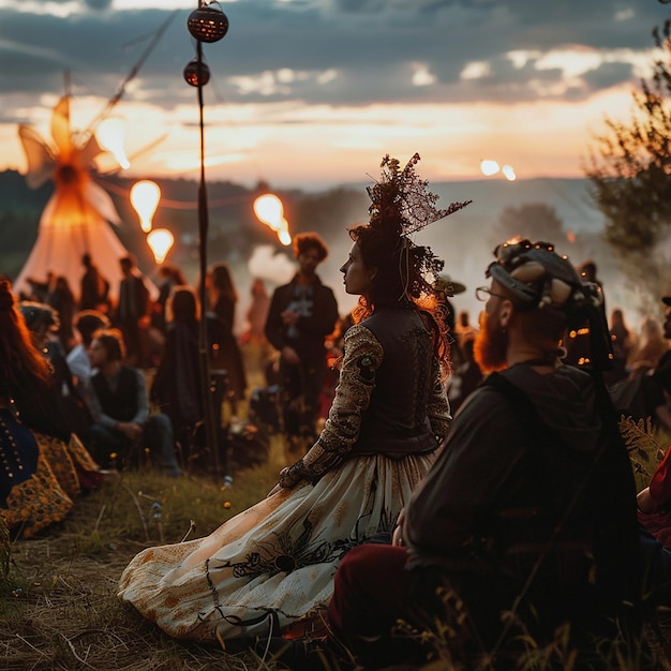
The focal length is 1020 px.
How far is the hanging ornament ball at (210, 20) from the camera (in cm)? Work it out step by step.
Edges: (187, 23), (228, 23)
Real size ≈ 24.9 cm
Size in the image = 228 − 187 = 41 px
Depth = focal length × real size / size in the image = 1020 × 24.9 / 41 = 619.5 cm
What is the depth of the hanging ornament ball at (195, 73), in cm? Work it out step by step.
Edges: (183, 74), (210, 74)
Real size ≈ 18.2 cm
Size in the image = 210 − 183 = 27 px
Depth = focal length × real size / size in the image = 1020 × 18.2 / 27 = 687.6 cm
